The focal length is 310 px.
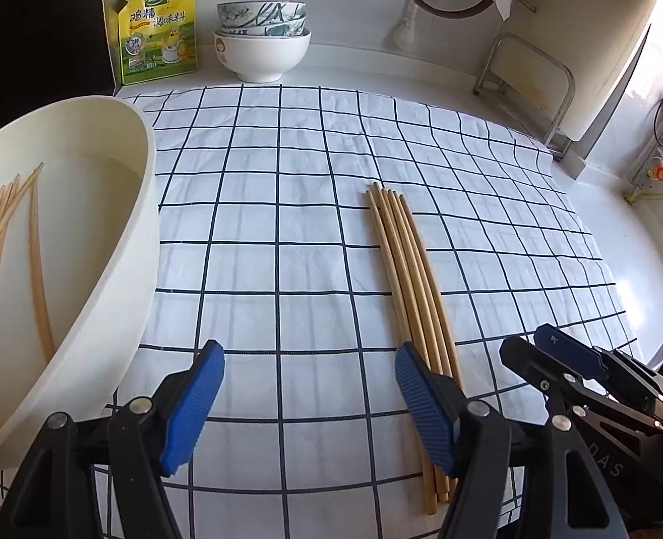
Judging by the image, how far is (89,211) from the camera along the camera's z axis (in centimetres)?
17.0

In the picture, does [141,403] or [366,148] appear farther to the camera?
[366,148]

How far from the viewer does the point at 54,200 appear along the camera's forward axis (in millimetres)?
167

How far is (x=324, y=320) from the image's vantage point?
0.186 metres

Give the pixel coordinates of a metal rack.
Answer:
[571,88]

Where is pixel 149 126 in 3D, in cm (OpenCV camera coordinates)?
(-10.3, -8.2, 14.1)

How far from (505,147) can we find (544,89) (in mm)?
170

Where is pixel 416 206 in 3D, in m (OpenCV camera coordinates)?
(0.076, -0.055, 0.263)

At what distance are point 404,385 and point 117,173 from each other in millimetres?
243

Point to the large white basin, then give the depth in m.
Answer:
[129,251], 0.103 m

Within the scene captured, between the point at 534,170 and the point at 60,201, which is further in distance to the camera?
the point at 534,170

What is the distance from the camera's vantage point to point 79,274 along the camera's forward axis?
143 mm

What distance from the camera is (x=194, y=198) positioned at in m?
0.225

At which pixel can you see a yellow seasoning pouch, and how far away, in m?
(157,29), 0.306 m

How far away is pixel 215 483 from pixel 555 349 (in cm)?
21.7

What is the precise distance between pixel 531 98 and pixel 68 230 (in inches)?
25.87

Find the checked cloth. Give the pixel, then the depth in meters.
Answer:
[281, 231], 0.219 meters

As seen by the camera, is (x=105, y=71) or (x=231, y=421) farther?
(x=105, y=71)

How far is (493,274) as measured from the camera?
23.5cm

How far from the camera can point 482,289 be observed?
0.224 metres

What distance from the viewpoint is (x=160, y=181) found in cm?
23.0
